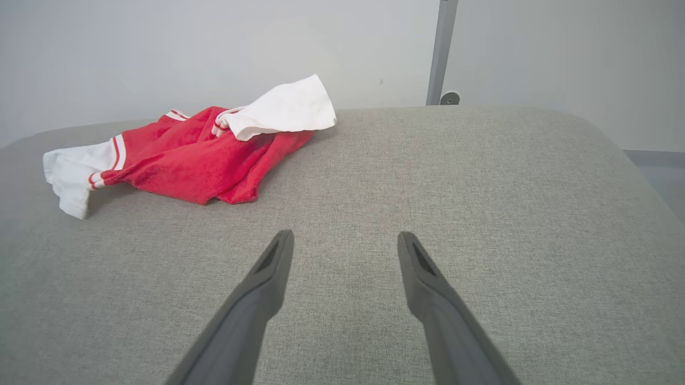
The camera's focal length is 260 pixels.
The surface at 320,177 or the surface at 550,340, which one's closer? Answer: the surface at 550,340
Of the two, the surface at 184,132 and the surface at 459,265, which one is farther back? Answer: the surface at 184,132
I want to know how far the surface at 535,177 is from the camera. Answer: 286 mm
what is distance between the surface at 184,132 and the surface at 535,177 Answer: 419 mm
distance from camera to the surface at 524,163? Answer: 301 mm
